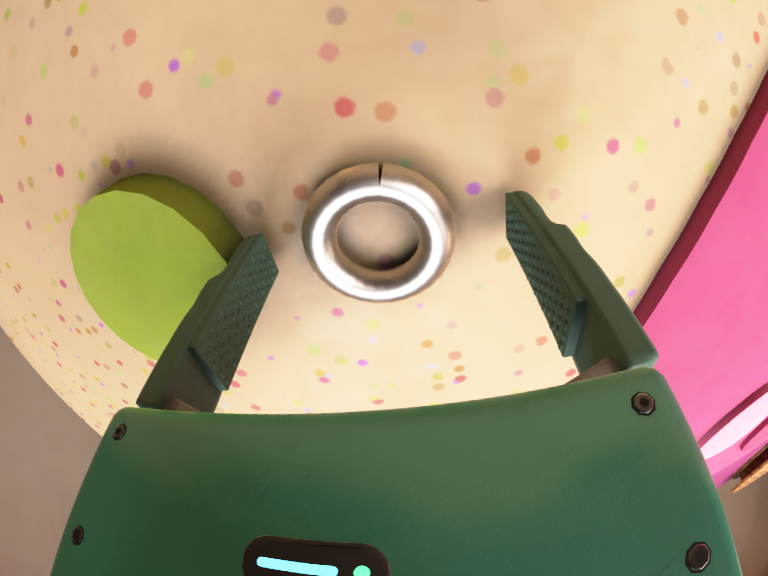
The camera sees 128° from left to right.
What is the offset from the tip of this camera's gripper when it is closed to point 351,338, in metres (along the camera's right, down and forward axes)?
(-0.019, 0.052, 0.052)

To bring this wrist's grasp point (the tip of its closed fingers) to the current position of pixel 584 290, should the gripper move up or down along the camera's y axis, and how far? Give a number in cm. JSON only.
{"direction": "down", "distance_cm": 2.4}

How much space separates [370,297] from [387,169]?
0.060 m

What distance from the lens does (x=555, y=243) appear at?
0.310 ft

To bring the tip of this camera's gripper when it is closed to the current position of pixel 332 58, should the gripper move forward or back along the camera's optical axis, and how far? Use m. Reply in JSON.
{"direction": "back", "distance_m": 0.036}

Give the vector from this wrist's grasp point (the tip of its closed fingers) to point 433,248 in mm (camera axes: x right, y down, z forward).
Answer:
(21, 7, -3)

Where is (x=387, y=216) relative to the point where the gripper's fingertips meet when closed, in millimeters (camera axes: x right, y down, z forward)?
(2, -8, 5)

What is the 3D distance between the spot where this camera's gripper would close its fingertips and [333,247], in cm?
2.2

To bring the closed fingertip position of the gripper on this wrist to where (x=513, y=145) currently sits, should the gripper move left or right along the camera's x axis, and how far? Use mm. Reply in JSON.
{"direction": "right", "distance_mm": 54}

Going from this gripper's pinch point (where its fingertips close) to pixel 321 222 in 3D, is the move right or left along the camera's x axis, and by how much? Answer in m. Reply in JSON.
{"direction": "left", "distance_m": 0.025}

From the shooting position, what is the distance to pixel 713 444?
0.887 ft

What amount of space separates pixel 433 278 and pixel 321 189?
0.061m

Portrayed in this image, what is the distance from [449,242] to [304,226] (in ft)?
0.199

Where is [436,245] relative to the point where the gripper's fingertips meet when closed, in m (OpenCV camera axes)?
(0.022, 0.006, -0.005)

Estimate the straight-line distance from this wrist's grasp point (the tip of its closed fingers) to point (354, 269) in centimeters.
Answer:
2.3

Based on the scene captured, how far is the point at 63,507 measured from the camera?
591mm

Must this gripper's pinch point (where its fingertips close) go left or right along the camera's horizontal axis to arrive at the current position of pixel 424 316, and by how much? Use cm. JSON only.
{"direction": "right", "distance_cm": 2.2}

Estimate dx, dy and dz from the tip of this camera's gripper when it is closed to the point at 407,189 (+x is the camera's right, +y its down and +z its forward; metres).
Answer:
(0.009, -0.014, -0.019)

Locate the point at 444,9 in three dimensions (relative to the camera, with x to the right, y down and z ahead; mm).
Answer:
(22, -102, 96)

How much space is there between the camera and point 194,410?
74mm
